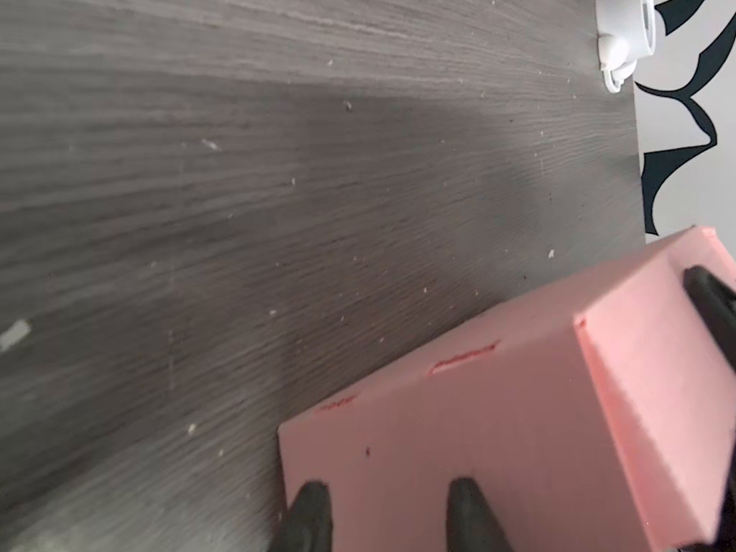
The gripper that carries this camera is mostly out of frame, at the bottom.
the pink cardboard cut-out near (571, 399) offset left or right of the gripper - Right by 3.4 cm.
